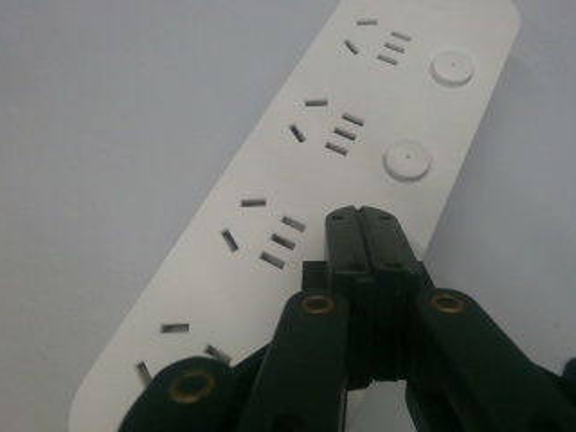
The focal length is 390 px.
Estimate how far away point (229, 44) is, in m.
0.186
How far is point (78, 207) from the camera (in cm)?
15.4
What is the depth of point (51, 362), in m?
0.132
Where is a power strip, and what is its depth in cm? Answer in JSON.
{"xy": [359, 141], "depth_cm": 12.8}
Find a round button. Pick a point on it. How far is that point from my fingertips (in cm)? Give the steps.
Where the fingertips would meet: at (345, 238), depth: about 11.2 cm
Round button: at (405, 155), depth: about 12.5 cm
Forward = object depth - fingertip depth = 12.5 - 11.2 = 1.3 cm
Right of the fingertips: about 2.0 cm
Down from the fingertips: about -2.6 cm
Total distance = sqrt(forward^2 + right^2 + down^2) = sqrt(1.3^2 + 2.0^2 + (-2.6)^2) = 3.5 cm
